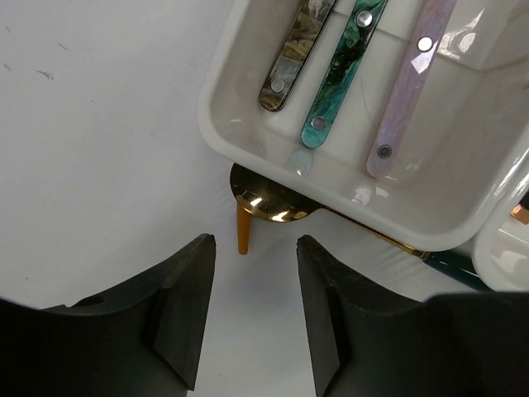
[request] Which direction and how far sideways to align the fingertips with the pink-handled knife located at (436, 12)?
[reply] right by 75mm
